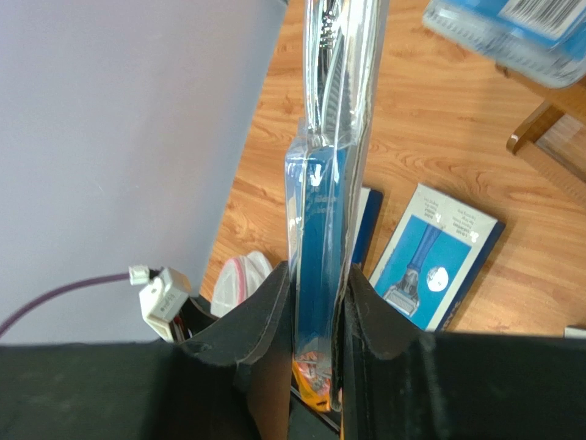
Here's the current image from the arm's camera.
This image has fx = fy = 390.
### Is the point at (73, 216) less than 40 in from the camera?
Yes

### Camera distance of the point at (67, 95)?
68.0 cm

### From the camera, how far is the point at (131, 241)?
82.8 cm

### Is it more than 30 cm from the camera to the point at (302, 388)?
Yes

